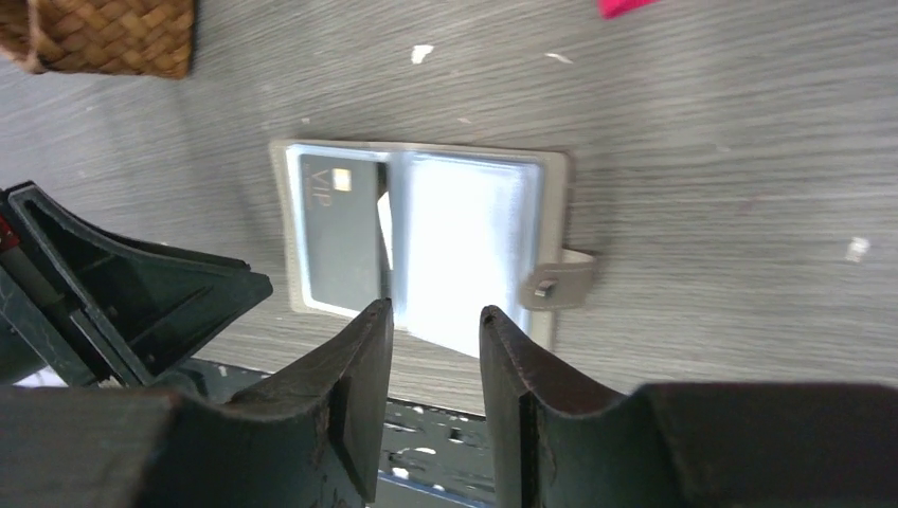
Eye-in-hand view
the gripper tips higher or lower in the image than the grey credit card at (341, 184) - lower
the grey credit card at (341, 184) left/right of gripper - left
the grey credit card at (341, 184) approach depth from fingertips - 10.4cm
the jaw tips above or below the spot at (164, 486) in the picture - above
